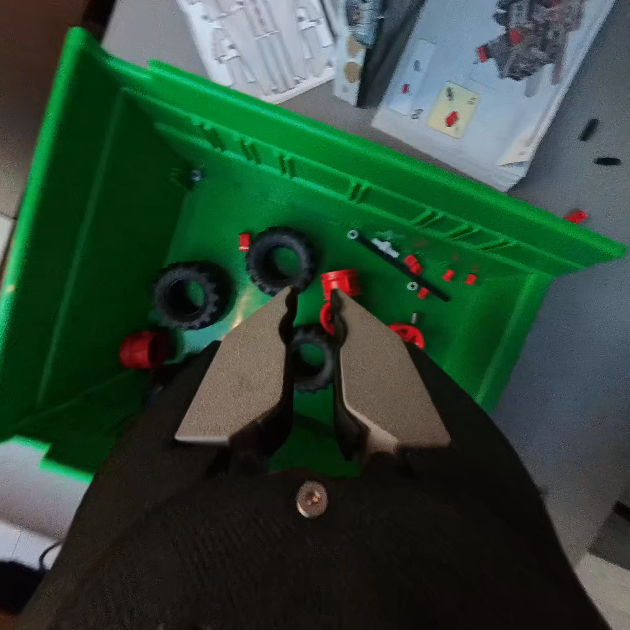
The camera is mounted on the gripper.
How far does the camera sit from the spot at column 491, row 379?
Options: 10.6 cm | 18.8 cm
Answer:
18.8 cm
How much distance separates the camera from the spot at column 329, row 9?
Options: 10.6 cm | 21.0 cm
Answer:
21.0 cm
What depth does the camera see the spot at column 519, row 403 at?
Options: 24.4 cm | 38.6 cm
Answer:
24.4 cm
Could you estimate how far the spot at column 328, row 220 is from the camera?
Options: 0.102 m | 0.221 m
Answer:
0.221 m
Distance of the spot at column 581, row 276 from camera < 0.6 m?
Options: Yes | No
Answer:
Yes
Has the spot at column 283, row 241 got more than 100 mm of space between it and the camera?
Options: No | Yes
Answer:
Yes
